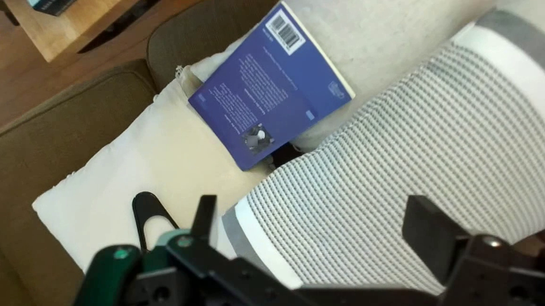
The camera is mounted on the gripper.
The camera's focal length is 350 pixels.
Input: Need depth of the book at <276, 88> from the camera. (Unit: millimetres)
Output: 503 millimetres
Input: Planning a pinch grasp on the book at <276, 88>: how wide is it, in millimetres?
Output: 153 millimetres
